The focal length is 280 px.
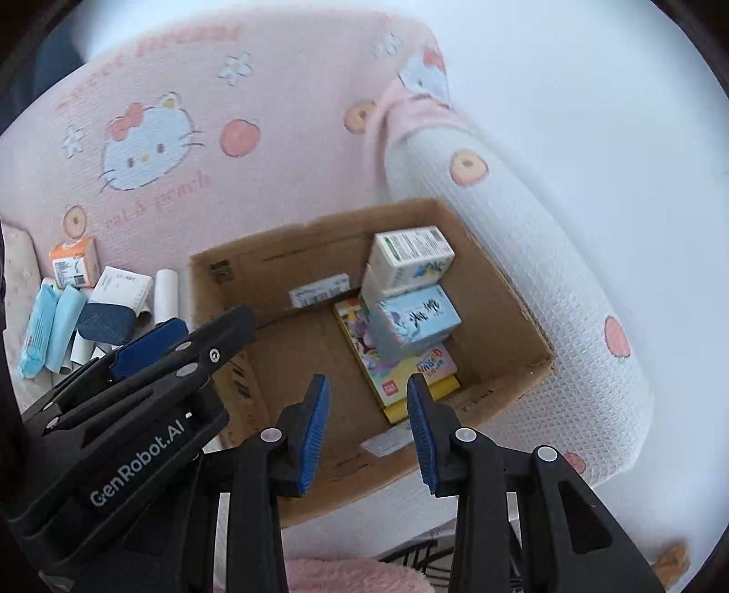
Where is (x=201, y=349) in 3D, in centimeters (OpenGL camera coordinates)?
(-7.0, -2.3, -10.5)

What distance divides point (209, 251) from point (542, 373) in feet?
1.10

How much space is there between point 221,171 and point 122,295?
265 mm

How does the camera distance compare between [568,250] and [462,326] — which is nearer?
[568,250]

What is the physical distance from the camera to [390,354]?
351 millimetres

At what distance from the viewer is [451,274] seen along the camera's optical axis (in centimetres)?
33.5

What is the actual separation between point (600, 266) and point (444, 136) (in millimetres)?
270

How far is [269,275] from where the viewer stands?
310 millimetres

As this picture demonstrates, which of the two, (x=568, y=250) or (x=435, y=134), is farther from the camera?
(x=435, y=134)

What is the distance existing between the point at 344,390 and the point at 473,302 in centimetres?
21.1

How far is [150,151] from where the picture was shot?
1.017 ft

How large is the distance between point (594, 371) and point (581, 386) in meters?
0.02

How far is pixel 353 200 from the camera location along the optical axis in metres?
0.50

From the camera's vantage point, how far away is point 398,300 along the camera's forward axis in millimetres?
338

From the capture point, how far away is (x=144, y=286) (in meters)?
0.36

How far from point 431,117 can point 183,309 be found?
0.50 metres

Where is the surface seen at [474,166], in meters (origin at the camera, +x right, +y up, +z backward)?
(0.138, 0.164, -0.308)

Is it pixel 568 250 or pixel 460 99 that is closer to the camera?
pixel 568 250

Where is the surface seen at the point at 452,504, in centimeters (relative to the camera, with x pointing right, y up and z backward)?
(12.8, -29.8, -30.7)

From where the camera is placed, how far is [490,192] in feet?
0.96

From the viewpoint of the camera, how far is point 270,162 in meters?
0.41
